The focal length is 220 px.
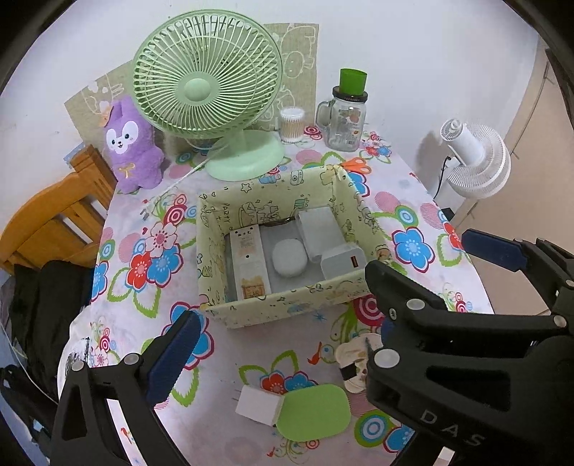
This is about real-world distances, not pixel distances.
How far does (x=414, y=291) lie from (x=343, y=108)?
0.419 metres

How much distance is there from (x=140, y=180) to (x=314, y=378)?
50.4cm

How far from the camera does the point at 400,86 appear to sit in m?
0.450

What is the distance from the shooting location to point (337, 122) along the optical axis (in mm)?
394

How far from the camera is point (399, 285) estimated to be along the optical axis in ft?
0.289

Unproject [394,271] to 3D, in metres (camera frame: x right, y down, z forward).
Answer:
(0.050, 0.010, 0.096)

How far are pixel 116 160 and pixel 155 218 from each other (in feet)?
0.574

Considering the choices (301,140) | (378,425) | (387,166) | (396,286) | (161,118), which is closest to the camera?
(396,286)

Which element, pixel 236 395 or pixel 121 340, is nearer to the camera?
pixel 236 395

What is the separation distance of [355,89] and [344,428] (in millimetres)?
550

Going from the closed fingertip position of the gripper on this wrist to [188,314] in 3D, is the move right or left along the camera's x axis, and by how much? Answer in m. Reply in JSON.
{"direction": "left", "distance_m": 0.051}

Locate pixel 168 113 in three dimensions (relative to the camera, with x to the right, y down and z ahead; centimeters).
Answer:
(-17.0, -19.3, 23.1)

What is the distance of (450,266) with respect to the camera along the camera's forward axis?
0.312m

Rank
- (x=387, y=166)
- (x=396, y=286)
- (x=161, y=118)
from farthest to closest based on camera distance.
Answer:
(x=387, y=166)
(x=161, y=118)
(x=396, y=286)

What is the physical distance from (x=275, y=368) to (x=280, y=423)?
0.249ft

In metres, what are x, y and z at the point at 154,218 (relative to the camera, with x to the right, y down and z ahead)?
(-0.268, -0.063, 0.376)

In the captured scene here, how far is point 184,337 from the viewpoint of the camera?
90 millimetres

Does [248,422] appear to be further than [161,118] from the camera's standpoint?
No

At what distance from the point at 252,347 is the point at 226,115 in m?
0.320

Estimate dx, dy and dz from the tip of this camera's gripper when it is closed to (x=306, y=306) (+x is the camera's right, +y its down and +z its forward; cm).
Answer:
(2.0, 2.9, 11.3)

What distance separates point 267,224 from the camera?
344 mm

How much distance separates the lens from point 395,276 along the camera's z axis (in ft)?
0.301

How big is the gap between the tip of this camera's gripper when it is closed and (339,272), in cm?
11.2

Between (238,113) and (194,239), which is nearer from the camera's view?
(238,113)

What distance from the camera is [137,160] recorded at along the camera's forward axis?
0.357 meters

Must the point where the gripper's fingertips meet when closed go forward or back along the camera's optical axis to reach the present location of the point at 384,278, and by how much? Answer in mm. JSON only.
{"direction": "back", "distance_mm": 33}

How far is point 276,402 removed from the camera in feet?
0.668
